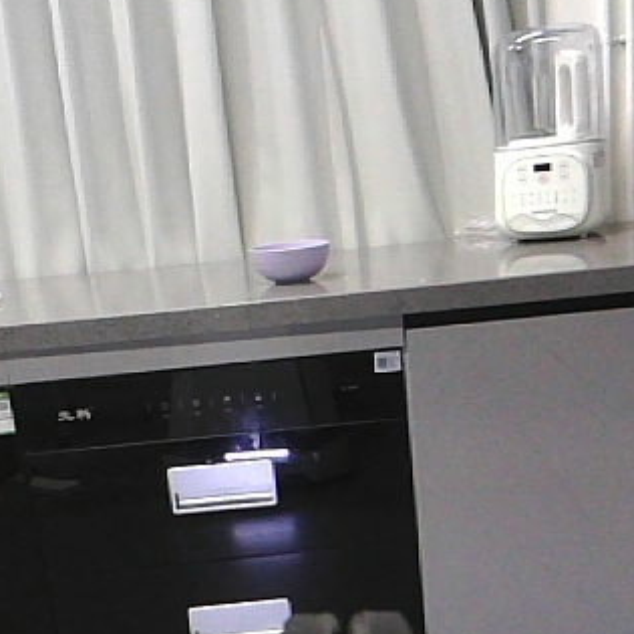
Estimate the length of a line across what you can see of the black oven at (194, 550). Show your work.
Physical span ~ 55.5 cm
Opposite edges: (46, 566), (414, 527)
Span in pixels = sqrt((414 - 46)**2 + (566 - 527)**2) = 370 px
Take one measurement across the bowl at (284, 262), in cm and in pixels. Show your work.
Physical span ~ 11.5 cm
Opposite edges: (255, 266), (327, 257)
Span in pixels = sqrt((327 - 255)**2 + (266 - 257)**2) = 73 px
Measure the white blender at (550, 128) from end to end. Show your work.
Physical span ~ 34.4 cm
Opposite edges: (549, 29), (553, 236)
Span in pixels = sqrt((553 - 549)**2 + (236 - 29)**2) = 207 px
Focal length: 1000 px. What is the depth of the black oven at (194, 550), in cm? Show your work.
Depth = focal length * physical span / span in pixels = 1000 * 55.5 / 370 = 150.0 cm
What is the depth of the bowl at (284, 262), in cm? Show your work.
Depth = focal length * physical span / span in pixels = 1000 * 11.5 / 73 = 157.5 cm
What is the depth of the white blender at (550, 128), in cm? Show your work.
Depth = focal length * physical span / span in pixels = 1000 * 34.4 / 207 = 166.2 cm
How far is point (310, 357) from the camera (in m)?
1.415
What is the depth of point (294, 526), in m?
1.498
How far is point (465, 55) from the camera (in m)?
1.834
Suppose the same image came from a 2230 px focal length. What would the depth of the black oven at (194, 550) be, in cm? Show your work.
Depth = focal length * physical span / span in pixels = 2230 * 55.5 / 370 = 334.5 cm
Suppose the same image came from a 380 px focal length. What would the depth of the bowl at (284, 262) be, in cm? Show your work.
Depth = focal length * physical span / span in pixels = 380 * 11.5 / 73 = 59.9 cm
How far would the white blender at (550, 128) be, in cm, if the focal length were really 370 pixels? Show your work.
Depth = focal length * physical span / span in pixels = 370 * 34.4 / 207 = 61.5 cm
